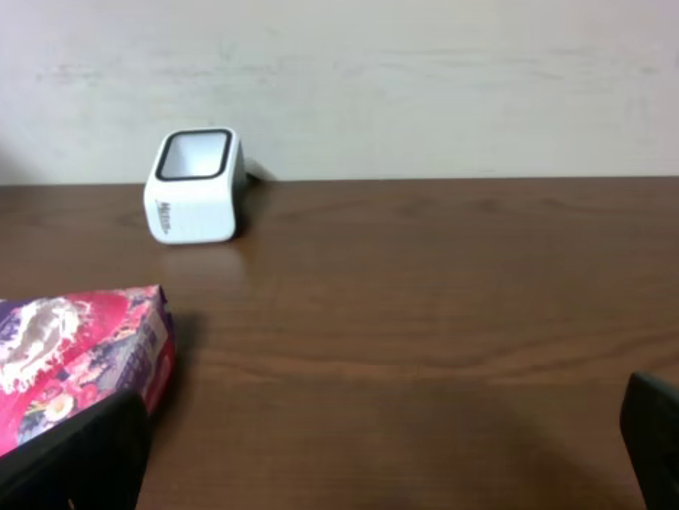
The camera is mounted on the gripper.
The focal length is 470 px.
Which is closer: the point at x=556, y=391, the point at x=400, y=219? The closer one is the point at x=556, y=391.
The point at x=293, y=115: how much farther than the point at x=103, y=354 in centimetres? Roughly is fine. My estimate is 29 cm.
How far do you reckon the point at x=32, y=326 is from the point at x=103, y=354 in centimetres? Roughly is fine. About 5 cm.
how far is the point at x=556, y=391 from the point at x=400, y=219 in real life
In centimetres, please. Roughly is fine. My estimate is 26 cm.
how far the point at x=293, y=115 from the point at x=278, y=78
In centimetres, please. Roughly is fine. About 4 cm.
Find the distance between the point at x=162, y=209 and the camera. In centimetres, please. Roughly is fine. I'd estimate 47 cm.
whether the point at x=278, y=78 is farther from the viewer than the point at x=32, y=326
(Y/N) Y
